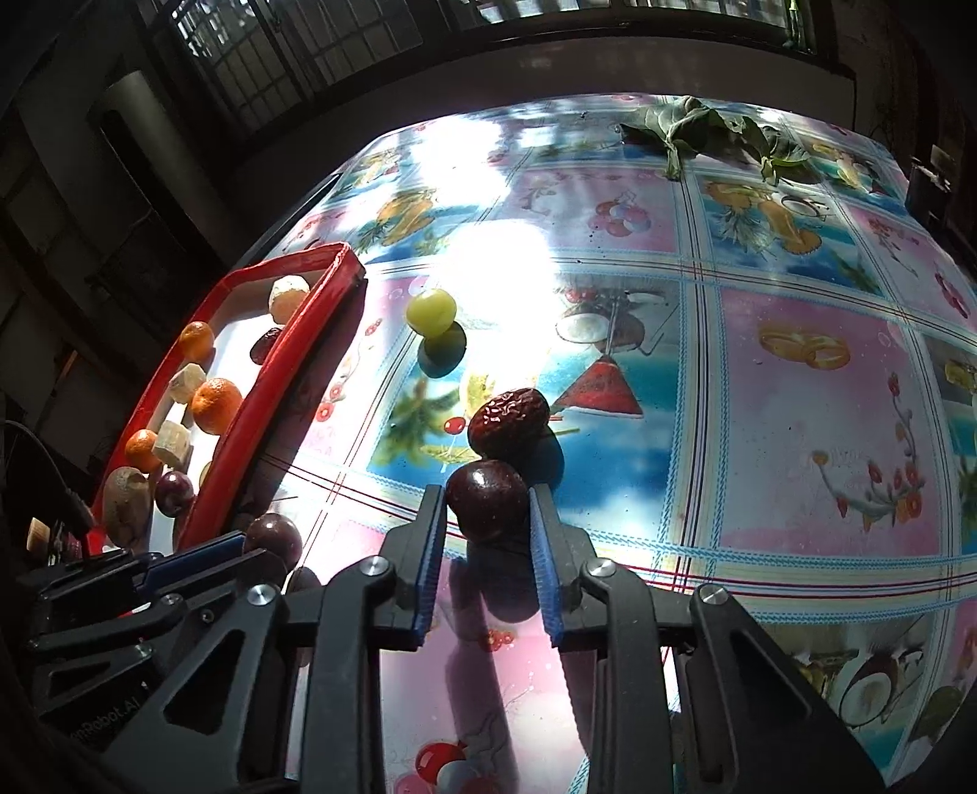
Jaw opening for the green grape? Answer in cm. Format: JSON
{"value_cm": 2.5}
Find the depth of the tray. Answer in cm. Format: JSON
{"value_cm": 30.6}
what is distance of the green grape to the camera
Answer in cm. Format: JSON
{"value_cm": 17.7}
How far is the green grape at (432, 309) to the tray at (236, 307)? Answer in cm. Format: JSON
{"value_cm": 26.1}
